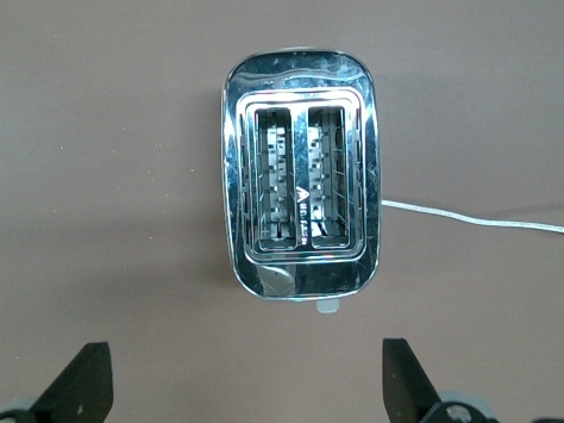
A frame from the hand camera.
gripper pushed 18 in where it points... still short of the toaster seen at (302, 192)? No.
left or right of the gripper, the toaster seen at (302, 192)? right
